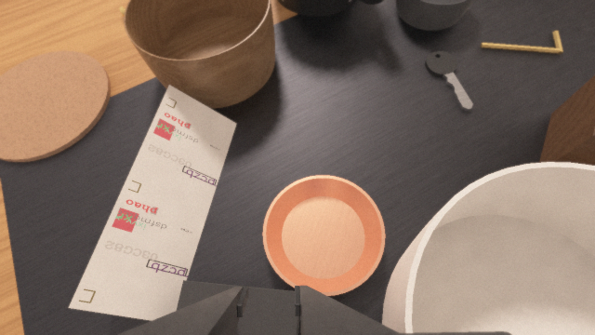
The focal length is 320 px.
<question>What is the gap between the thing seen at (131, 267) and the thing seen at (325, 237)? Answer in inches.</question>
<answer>1.7 in</answer>
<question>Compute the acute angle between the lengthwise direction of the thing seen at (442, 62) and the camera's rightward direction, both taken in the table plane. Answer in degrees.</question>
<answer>66 deg</answer>
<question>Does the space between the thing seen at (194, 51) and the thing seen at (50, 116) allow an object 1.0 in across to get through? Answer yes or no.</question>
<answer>Yes</answer>
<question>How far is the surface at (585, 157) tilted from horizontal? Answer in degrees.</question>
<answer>90 deg</answer>
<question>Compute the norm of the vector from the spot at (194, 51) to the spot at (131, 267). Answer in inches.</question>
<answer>6.9 in</answer>
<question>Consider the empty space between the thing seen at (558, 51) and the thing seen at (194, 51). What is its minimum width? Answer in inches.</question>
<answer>6.4 in</answer>
